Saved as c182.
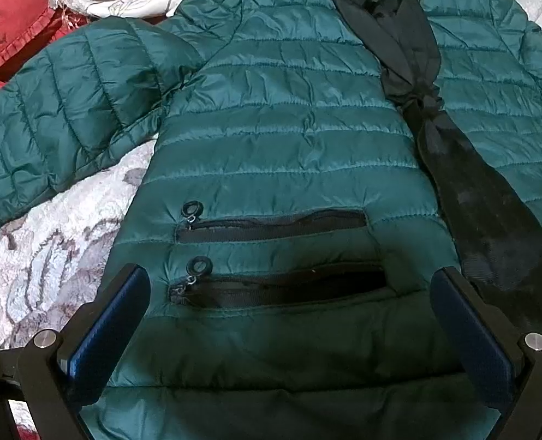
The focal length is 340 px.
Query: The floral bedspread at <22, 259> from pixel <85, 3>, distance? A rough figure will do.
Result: 0.36 meters.
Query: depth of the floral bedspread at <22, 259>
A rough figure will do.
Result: 0.23 meters.
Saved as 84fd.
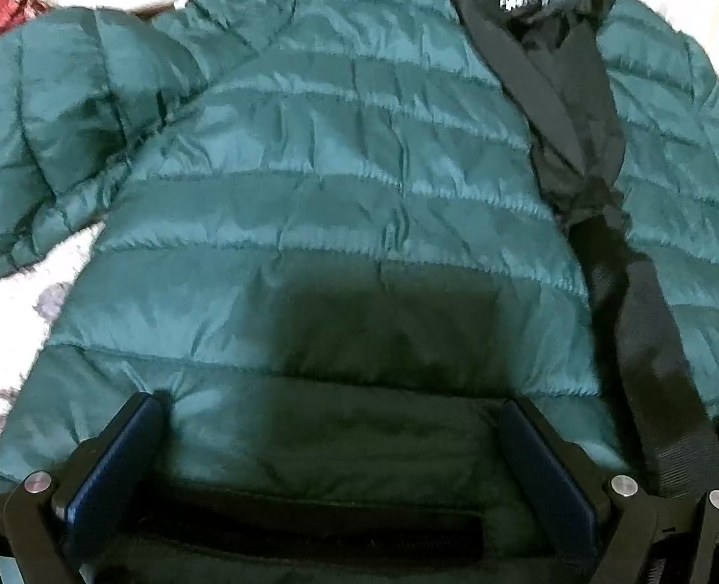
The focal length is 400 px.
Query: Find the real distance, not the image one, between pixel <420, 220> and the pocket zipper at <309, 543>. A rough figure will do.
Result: 0.12 meters.
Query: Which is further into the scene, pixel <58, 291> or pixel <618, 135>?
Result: Pixel <618, 135>.
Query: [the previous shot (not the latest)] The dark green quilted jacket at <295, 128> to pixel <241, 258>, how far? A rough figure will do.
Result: 0.12 meters.
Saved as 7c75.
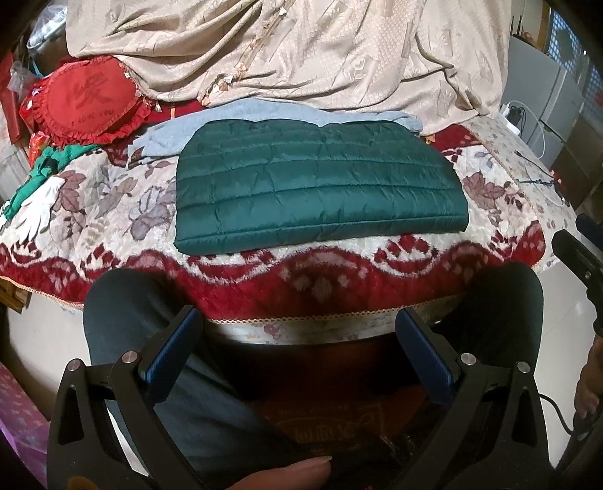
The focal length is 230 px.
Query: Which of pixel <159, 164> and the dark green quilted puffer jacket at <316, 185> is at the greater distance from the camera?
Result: Pixel <159, 164>.
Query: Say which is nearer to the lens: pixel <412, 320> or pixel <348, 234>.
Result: Pixel <412, 320>.
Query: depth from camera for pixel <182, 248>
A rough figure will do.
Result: 0.28 meters.
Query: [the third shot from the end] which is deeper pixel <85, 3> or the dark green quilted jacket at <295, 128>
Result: Pixel <85, 3>.
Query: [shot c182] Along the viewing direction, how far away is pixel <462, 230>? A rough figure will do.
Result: 0.17 meters.
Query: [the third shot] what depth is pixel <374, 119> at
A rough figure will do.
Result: 0.55 meters.
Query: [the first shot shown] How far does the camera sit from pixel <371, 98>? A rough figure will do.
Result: 0.29 meters.
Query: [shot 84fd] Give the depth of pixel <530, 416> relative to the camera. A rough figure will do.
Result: 0.10 meters.
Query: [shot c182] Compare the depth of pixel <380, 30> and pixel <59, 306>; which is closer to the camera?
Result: Pixel <59, 306>.
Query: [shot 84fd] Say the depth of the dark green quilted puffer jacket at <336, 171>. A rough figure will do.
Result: 0.17 meters.
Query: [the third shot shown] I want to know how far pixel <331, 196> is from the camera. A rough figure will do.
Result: 0.27 meters.
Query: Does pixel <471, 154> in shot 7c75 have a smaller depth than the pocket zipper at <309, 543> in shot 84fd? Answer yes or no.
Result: No.
